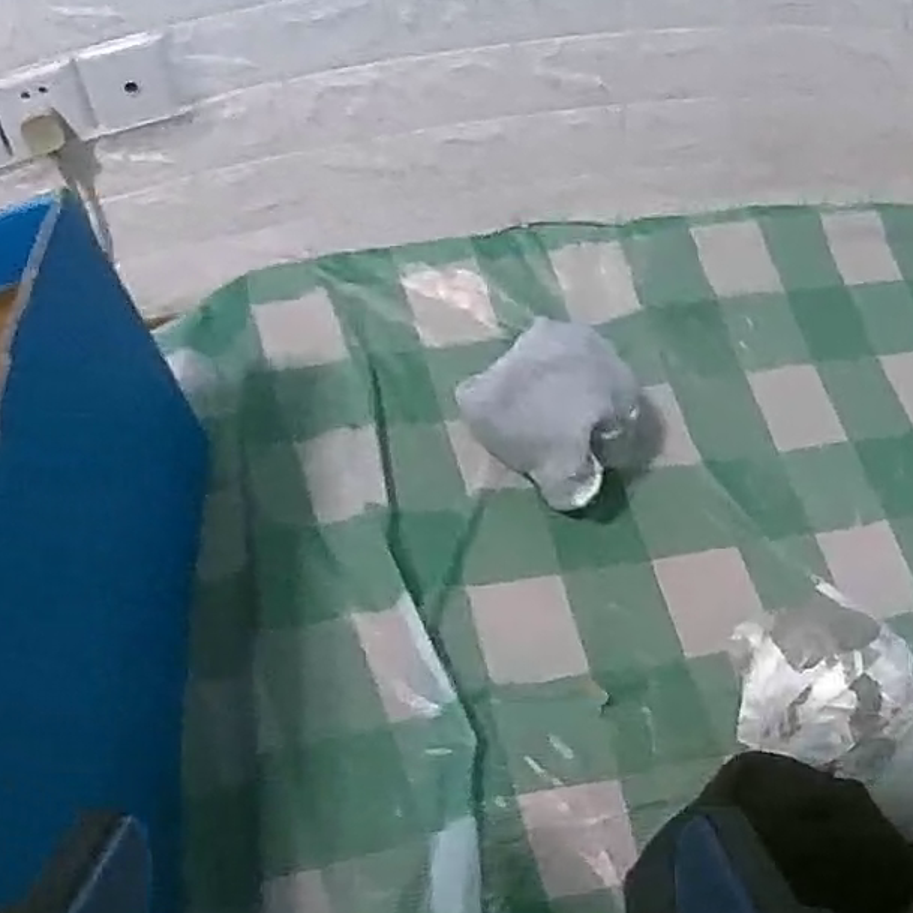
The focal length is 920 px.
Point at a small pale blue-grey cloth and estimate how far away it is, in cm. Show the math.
Position in the image: (559, 407)
Edge pixels: (503, 462), (622, 361)
Apparent size = √((622 − 503)² + (462 − 361)²) = 156 px
Actual size ≈ 4.7 cm
Distance = focal length × actual size ÷ apparent size = 920 × 4.7 ÷ 156 = 27.7 cm
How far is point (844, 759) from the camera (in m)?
0.202
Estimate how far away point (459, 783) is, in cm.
23.7
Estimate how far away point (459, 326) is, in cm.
32.9
